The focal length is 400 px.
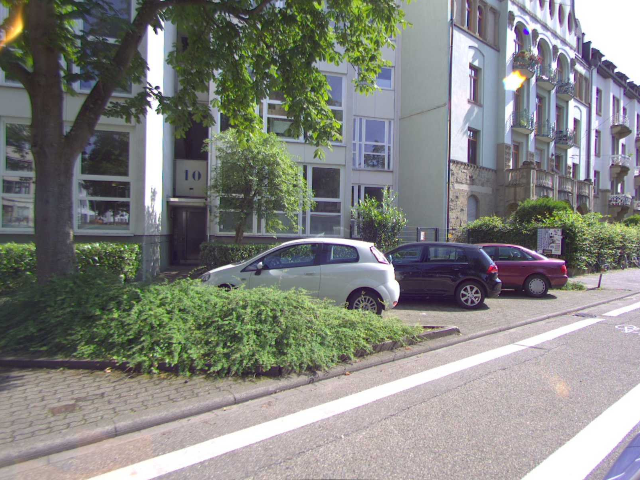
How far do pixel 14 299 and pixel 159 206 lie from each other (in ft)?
27.8

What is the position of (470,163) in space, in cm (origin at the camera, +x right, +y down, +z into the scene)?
(824, -402, 2141)

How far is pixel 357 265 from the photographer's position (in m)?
7.07

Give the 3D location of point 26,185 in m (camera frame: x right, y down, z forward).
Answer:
(-11.29, -2.02, 15.64)

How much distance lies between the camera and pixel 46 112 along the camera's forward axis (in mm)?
5557

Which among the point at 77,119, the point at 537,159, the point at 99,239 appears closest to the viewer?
the point at 77,119

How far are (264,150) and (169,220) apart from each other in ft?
18.0

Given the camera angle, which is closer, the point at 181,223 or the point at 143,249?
the point at 143,249

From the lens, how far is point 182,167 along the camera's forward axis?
52.3 ft

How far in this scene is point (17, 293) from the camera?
5592 millimetres

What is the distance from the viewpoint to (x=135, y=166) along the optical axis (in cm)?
1129

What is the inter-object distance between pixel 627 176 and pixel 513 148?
21373mm

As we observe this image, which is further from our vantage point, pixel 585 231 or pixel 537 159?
pixel 537 159

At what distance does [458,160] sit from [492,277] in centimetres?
1347

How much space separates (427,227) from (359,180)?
6.27 metres

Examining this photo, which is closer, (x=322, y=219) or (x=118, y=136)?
(x=118, y=136)

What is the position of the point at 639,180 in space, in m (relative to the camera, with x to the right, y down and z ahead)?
(32.76, -5.92, 39.61)

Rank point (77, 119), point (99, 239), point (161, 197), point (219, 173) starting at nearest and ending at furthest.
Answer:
point (77, 119)
point (99, 239)
point (219, 173)
point (161, 197)

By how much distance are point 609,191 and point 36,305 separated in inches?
1656

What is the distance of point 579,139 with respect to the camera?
31.3 m

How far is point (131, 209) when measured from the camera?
11.4 meters

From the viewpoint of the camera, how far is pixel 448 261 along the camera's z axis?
407 inches

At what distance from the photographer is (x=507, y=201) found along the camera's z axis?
75.5 feet
